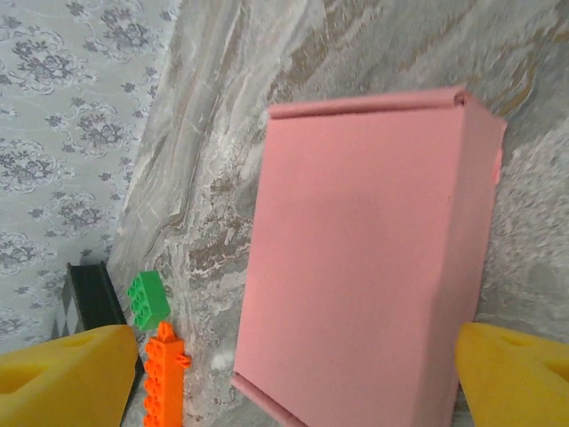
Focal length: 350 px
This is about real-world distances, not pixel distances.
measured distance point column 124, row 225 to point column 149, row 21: 23.4 cm.
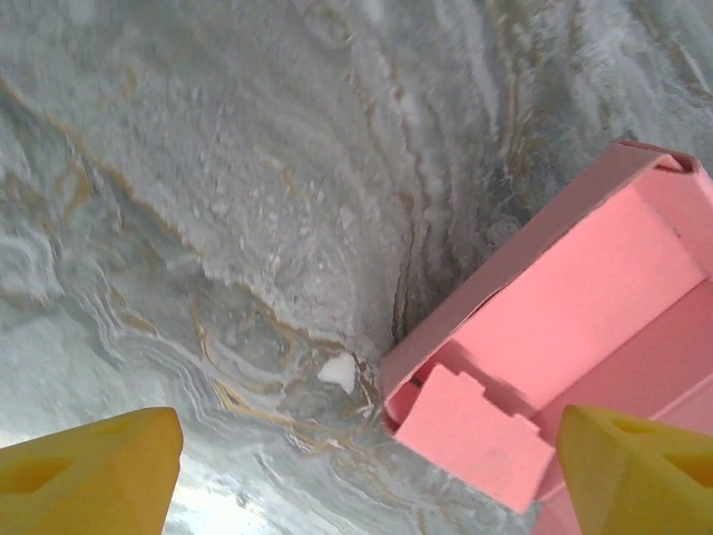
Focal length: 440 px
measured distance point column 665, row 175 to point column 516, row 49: 11.3 cm.
